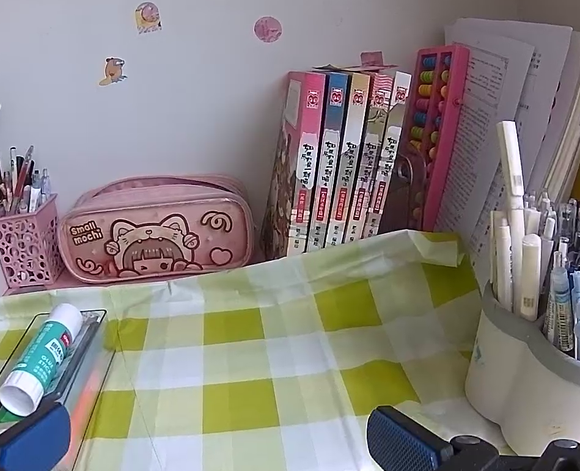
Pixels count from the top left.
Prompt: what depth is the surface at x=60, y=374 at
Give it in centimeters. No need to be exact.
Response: The depth is 29 cm.

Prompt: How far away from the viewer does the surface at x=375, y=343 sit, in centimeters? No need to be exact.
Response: That's 39 cm.

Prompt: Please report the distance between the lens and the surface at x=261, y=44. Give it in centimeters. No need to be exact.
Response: Depth: 52 cm.

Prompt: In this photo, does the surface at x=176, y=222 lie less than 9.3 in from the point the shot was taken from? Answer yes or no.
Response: No

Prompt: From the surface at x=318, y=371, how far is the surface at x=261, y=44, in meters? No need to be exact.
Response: The distance is about 0.38 m.

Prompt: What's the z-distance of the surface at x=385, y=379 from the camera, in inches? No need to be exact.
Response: The surface at x=385, y=379 sits about 14 in away.

